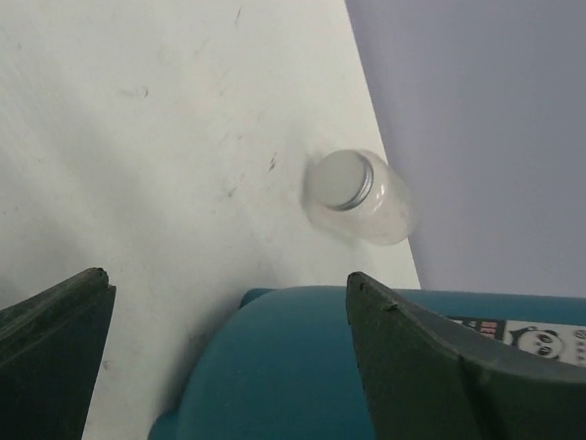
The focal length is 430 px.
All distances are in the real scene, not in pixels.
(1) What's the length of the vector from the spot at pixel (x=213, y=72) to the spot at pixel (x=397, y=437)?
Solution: Approx. 26.5cm.
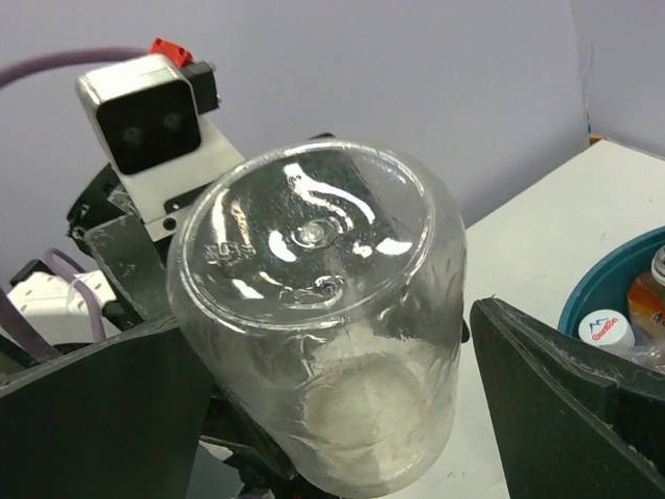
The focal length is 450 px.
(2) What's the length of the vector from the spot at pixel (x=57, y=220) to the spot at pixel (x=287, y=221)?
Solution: Approx. 68.8cm.
